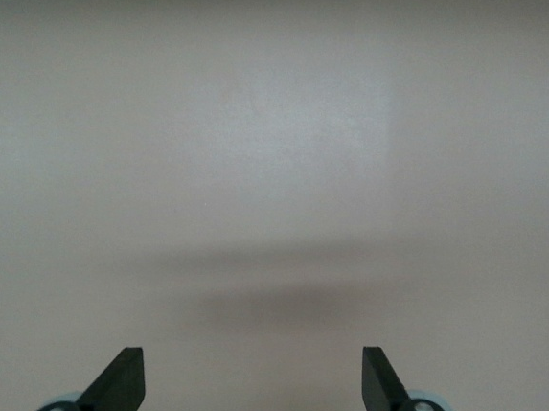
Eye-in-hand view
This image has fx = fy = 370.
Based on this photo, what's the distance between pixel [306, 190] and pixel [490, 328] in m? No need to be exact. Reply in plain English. The vector from pixel [306, 190] to pixel [490, 328] has a length of 0.35m.
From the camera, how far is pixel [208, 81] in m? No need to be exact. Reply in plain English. In this image, the depth of pixel [208, 81] is roughly 0.54m.
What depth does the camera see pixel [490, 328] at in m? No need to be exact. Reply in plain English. The camera is separated from pixel [490, 328] by 0.56m.
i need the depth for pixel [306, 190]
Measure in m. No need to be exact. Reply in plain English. The z-distance from the camera to pixel [306, 190] is 0.55m.
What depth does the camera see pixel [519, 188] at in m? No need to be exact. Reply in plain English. Pixel [519, 188] sits 0.54m from the camera.
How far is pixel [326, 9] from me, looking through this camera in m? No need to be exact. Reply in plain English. Pixel [326, 9] sits 0.53m from the camera.
